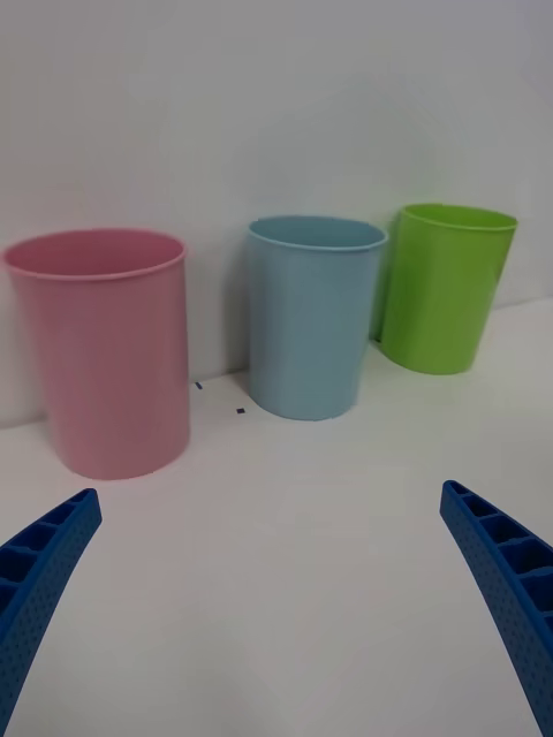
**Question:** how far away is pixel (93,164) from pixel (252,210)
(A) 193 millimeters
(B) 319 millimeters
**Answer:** (A)

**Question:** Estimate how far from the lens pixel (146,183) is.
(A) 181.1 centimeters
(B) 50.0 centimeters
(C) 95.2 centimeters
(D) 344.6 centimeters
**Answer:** (B)

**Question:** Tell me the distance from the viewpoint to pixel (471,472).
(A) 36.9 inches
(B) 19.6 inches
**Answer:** (B)

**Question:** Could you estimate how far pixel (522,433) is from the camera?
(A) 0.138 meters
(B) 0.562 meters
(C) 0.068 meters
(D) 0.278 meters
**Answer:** (B)

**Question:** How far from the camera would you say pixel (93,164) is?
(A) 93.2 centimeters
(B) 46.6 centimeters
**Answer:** (B)

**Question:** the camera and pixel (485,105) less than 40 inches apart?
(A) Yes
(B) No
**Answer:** (A)

